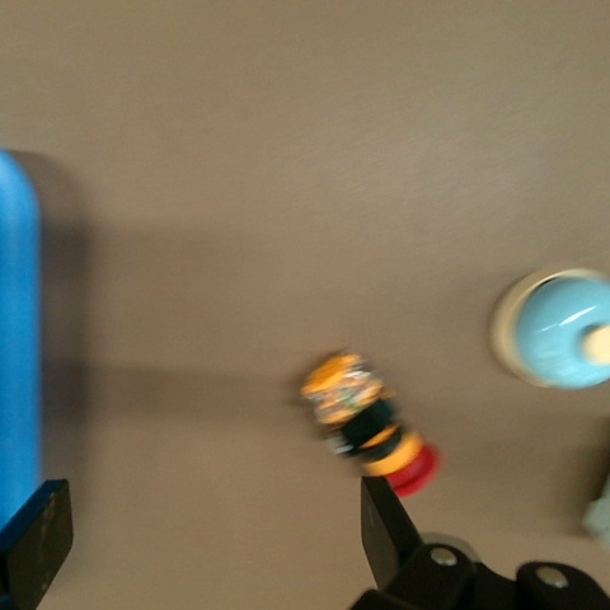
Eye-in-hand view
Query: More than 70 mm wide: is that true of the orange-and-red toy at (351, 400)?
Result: nope
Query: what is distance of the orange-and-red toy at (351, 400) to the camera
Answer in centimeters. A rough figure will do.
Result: 25
